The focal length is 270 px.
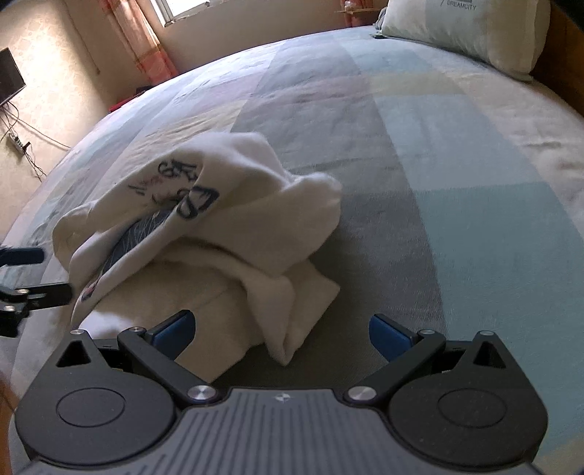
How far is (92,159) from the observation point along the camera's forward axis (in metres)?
0.67

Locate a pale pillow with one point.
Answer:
(471,33)

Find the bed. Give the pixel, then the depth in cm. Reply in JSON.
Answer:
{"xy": [438, 154], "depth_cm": 25.7}

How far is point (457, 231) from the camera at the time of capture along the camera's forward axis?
19.4 cm

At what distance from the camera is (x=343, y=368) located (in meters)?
0.16

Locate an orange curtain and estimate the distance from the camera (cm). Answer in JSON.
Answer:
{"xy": [142, 40], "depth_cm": 163.0}

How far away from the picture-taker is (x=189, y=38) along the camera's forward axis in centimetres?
178.2

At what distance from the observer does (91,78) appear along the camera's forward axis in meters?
1.60

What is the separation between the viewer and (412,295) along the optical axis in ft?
0.58

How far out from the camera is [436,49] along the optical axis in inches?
20.61

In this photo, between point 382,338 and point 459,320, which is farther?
point 459,320

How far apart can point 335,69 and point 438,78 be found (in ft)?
0.77

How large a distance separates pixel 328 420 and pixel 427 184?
0.813ft

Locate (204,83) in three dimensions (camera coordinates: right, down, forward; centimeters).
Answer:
(-27.5, -56.0, 77.0)

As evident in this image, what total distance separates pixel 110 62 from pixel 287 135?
2.67 meters

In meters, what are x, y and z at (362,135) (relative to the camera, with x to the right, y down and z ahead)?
(0.099, -0.142, 0.312)

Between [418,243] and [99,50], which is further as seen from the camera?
[99,50]

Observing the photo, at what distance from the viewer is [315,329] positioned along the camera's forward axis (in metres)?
0.18

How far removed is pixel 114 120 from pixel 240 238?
1302mm

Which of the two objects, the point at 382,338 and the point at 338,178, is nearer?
the point at 382,338
